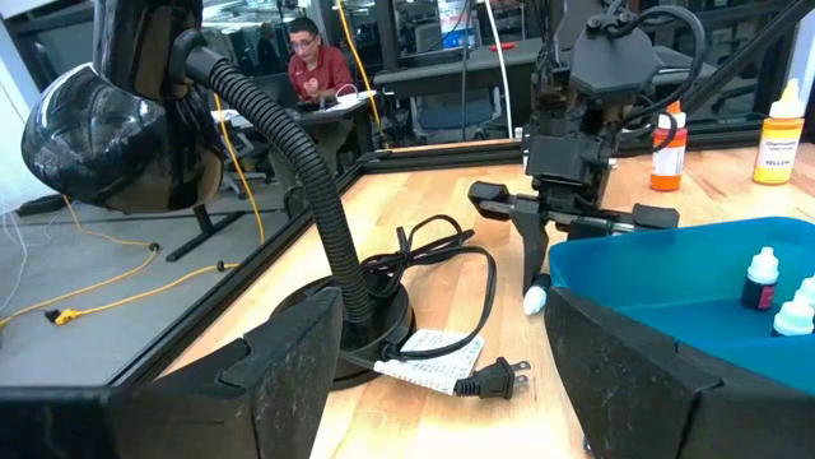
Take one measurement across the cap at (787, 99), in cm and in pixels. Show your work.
Actual size ≈ 4.1 cm
Opposite edges: (787, 83), (787, 117)
Size in pixels = 117 - 83 = 34 px
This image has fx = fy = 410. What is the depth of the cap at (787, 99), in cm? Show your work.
Distance from the camera = focal length · actual size / size in pixels = 410 · 4.1 / 34 = 49.4 cm
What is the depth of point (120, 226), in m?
3.721
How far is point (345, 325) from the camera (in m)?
0.317
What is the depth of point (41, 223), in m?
4.063
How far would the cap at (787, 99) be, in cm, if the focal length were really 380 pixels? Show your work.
Distance from the camera = focal length · actual size / size in pixels = 380 · 4.1 / 34 = 45.8 cm
